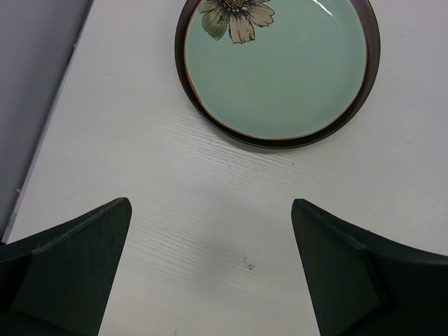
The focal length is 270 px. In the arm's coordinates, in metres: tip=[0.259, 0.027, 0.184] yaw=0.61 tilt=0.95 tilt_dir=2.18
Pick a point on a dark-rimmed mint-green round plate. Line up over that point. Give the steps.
Dark-rimmed mint-green round plate: pixel (276, 66)
Spot straight below the gripper: (215, 196)
Offset right in the picture ~ 0.067 m
Offset up in the picture ~ 0.146 m
Picture right, in the arm's axes = (cos(yaw), sin(yaw)) = (cos(0.61), sin(0.61)) = (0.820, 0.573)
Picture up, in the arm's axes = (-sin(yaw), cos(yaw)) = (-0.573, 0.820)
Move = offset right * picture right + offset up * picture up = 0.067 * (0.820, 0.573) + 0.146 * (-0.573, 0.820) = (-0.029, 0.158) m
Goal = tip + move = (0.259, 0.027) + (-0.029, 0.158) = (0.230, 0.185) m
Distance to move = sqrt((-0.029)**2 + 0.158**2) = 0.161 m
Already lined up (within 0.02 m)? 0.161 >= 0.02, so no
